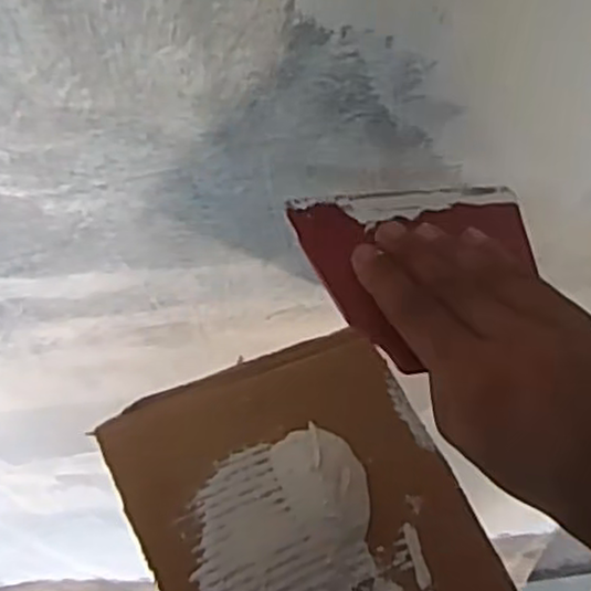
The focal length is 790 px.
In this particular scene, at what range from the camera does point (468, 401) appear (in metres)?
0.323

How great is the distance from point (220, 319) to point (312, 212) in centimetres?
16.5

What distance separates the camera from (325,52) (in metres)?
0.353

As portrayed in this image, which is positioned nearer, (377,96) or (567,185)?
(377,96)

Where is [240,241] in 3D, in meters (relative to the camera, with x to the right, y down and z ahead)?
(-0.032, -0.031, 0.464)

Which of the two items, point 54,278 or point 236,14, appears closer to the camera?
point 236,14

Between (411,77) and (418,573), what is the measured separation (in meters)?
0.273

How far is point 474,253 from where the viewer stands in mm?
362

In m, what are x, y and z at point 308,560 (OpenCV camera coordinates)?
(0.008, 0.148, 0.433)

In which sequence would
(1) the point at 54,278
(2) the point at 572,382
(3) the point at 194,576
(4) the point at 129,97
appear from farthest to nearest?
(1) the point at 54,278
(3) the point at 194,576
(4) the point at 129,97
(2) the point at 572,382

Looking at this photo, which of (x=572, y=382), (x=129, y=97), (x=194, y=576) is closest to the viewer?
(x=572, y=382)

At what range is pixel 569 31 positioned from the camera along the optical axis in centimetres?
35.1

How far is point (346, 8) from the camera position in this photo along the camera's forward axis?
335 millimetres

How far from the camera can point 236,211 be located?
0.442 meters

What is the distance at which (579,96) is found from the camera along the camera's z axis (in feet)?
1.259

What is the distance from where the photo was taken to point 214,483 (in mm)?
446

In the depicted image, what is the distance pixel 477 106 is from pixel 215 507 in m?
0.255

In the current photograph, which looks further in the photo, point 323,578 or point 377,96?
point 323,578

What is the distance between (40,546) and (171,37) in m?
0.781

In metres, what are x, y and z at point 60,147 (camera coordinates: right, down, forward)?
(-0.114, -0.071, 0.391)

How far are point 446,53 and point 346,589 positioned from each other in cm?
28.5

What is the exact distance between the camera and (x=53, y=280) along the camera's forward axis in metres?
0.485

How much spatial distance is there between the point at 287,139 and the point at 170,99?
0.061 meters
